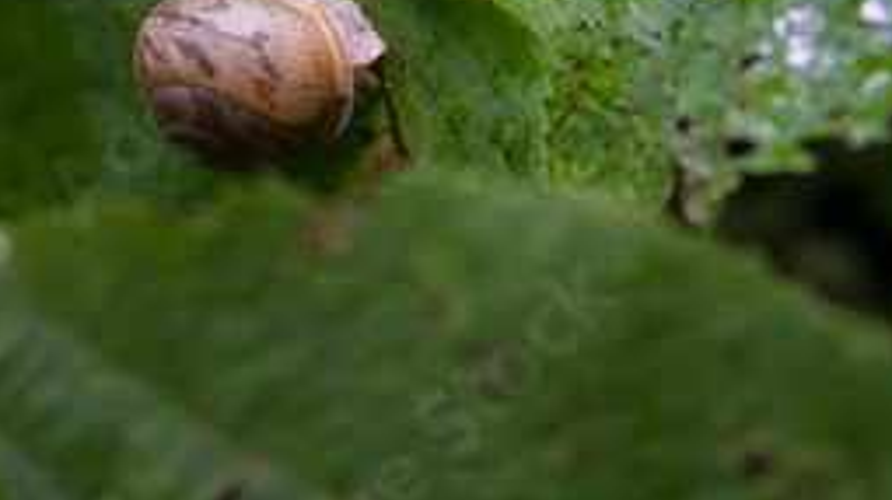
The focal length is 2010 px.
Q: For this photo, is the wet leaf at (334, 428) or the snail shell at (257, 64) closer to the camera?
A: The wet leaf.
